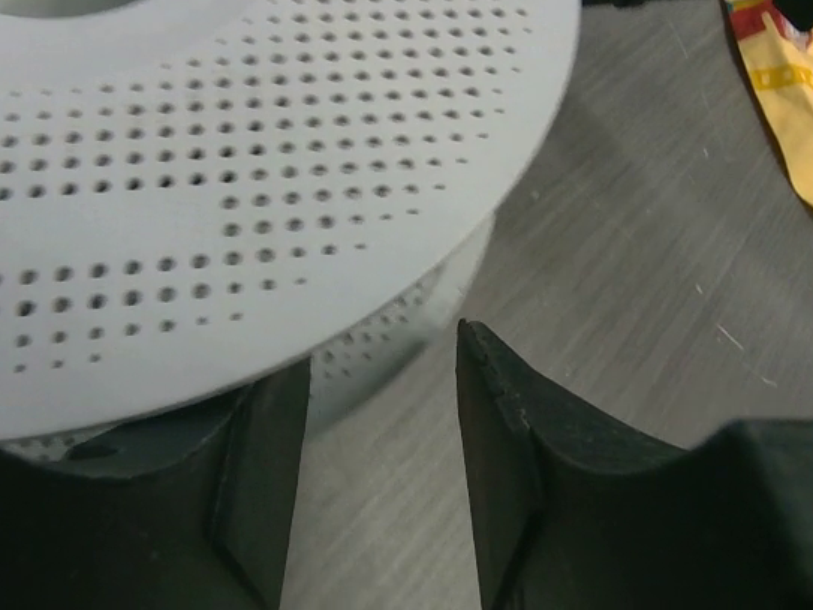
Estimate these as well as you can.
Robot, how far are your fingertips from the pale grey two-disc spool at (x=108, y=183)?

6.9 centimetres

